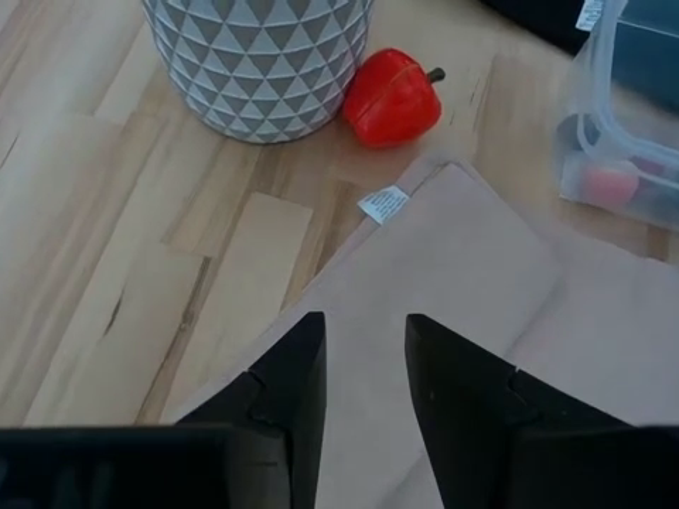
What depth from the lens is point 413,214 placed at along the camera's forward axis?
0.288 m

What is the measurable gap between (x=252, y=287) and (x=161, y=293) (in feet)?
0.177

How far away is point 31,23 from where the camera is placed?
324 millimetres

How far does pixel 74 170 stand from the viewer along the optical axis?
0.955ft

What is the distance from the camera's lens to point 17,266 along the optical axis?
26.8cm

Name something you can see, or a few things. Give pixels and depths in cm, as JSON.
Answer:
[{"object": "small white tag", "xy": [385, 202], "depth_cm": 29.1}, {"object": "patterned white pot", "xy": [259, 64], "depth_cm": 23.3}]

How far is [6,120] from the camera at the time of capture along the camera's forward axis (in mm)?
298

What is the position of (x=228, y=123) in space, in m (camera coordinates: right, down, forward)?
(-0.070, -0.082, 0.286)

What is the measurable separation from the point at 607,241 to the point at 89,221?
1.100 feet

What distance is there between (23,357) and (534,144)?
0.354 m

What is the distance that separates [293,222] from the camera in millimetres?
293

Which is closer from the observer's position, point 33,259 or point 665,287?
point 33,259

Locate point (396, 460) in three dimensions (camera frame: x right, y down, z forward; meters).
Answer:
(0.031, 0.111, 0.247)

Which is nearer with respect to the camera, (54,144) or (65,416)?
(65,416)

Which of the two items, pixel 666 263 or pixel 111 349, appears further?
pixel 666 263

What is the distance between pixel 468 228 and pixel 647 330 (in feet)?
0.413

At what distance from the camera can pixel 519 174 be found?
32.0 cm

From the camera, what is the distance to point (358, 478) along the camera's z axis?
24.2cm
